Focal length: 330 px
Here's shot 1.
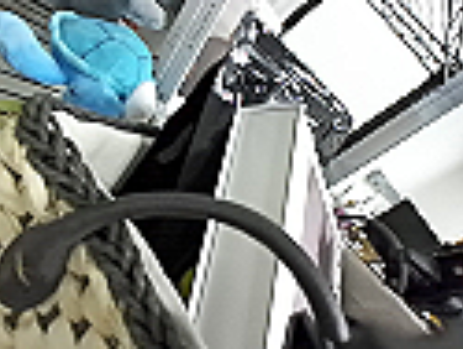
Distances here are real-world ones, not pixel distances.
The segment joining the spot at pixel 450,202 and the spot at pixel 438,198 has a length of 11 cm.
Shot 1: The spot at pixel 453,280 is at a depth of 39 cm.
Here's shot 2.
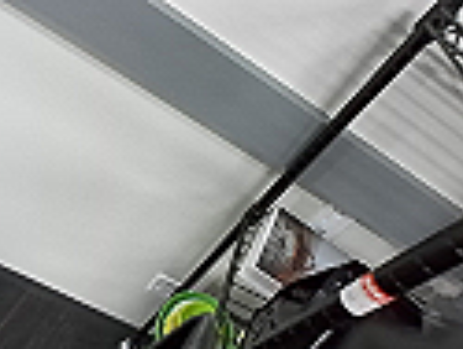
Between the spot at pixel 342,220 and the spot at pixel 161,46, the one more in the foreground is the spot at pixel 161,46.
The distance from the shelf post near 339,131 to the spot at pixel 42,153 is 67 cm.
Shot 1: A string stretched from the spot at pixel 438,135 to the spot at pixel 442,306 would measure 205 cm.
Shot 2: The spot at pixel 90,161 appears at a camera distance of 77 cm.
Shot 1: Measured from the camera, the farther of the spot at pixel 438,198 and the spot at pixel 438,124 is the spot at pixel 438,198.
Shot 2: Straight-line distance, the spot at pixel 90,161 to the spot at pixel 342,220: 57 cm.
